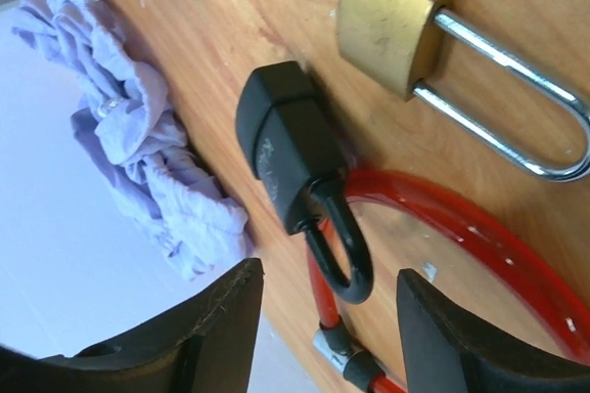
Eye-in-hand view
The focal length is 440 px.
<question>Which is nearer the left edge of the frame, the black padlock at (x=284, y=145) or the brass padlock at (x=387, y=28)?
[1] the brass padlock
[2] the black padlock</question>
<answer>2</answer>
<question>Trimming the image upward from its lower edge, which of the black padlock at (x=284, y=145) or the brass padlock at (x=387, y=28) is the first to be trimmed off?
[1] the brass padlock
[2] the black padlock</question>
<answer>2</answer>
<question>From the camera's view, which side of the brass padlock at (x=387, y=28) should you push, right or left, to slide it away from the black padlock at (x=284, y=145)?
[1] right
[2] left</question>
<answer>2</answer>
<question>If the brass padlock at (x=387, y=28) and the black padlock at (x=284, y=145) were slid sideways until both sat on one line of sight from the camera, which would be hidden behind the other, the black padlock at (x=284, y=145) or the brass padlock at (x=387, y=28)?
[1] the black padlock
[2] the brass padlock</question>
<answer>1</answer>
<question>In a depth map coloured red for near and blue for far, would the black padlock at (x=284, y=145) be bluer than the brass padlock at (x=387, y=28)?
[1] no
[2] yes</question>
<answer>2</answer>
